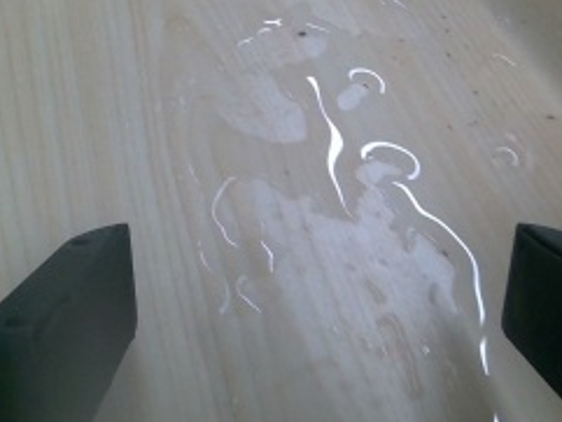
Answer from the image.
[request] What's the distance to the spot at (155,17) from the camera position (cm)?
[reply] about 17.6 cm
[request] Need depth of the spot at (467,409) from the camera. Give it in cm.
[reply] about 11.5 cm
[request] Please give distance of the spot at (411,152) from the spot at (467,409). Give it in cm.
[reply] about 6.9 cm
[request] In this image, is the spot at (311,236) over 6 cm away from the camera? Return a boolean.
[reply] true
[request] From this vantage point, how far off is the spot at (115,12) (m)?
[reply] about 0.178 m
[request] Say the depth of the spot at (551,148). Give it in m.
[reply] about 0.144 m
